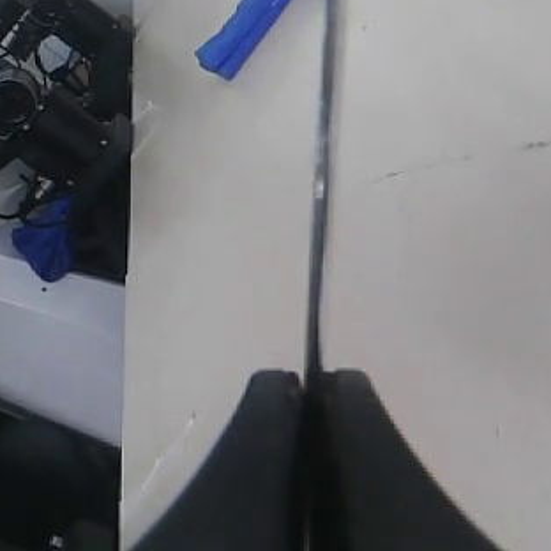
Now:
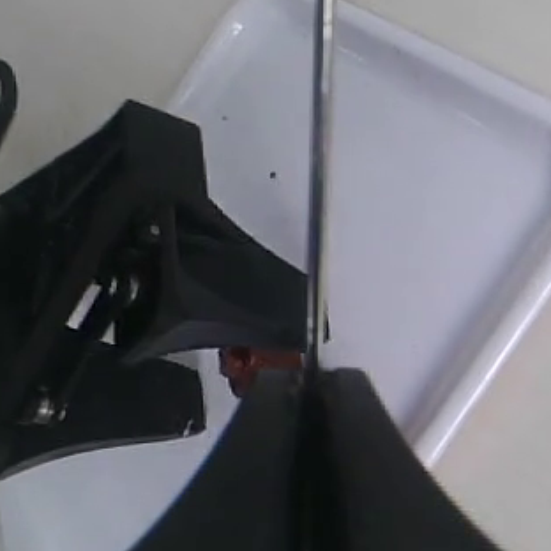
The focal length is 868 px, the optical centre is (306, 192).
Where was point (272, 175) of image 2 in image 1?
out of view
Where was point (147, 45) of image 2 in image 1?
out of view
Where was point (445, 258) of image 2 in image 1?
out of view
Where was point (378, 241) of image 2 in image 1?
out of view
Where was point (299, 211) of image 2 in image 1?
out of view
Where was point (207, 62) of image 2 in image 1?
out of view
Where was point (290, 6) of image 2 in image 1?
out of view
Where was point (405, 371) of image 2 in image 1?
out of view
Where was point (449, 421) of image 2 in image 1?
out of view
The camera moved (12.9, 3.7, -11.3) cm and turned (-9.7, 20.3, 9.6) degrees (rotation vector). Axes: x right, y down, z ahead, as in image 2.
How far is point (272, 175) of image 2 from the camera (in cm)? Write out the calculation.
In image 1: out of view, so can't triangulate
Depth: about 32.8 cm
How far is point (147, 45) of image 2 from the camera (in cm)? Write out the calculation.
In image 1: out of view, so can't triangulate
Depth: about 41.5 cm
